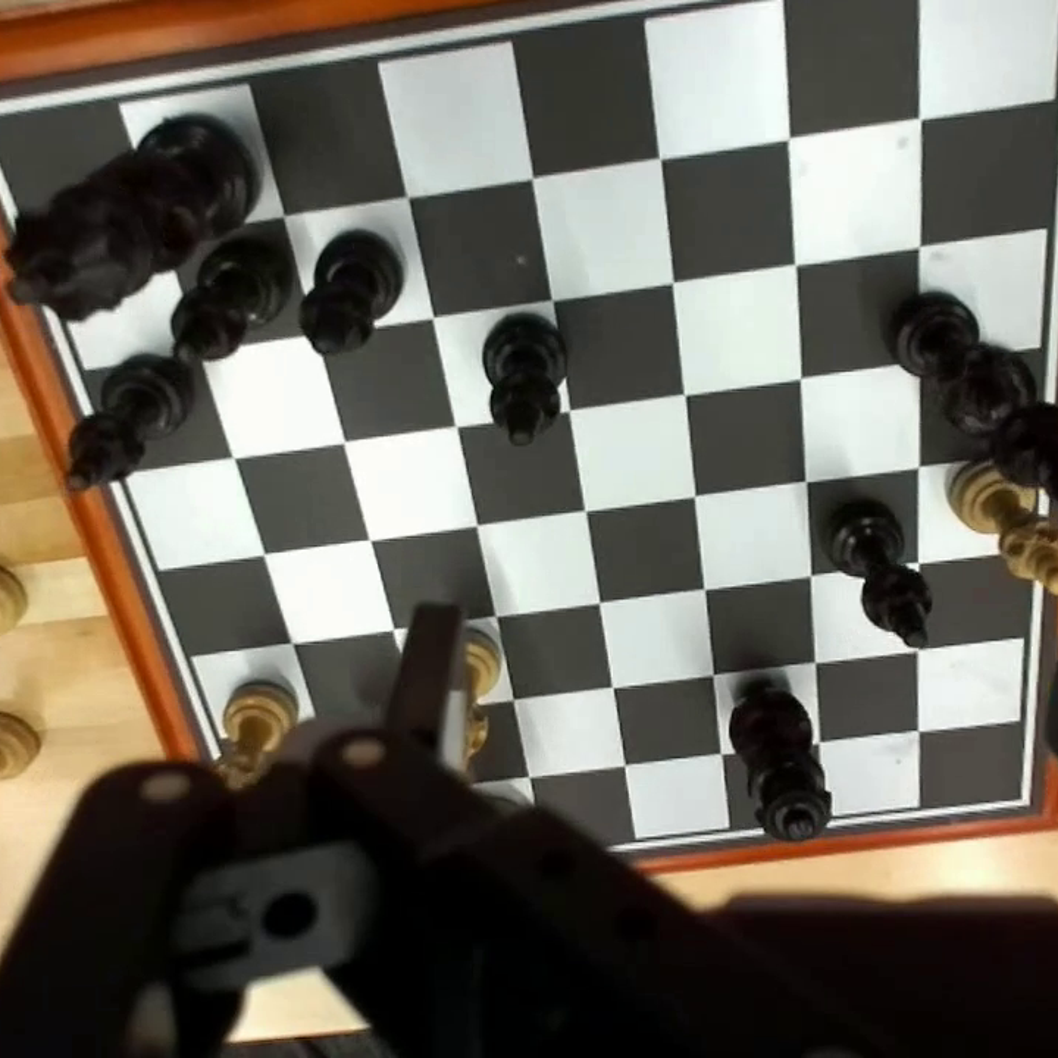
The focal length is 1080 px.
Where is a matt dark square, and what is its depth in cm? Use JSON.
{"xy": [725, 188], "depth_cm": 33.6}
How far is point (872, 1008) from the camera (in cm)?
8.1
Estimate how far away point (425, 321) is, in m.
0.35
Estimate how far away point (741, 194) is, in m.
0.34
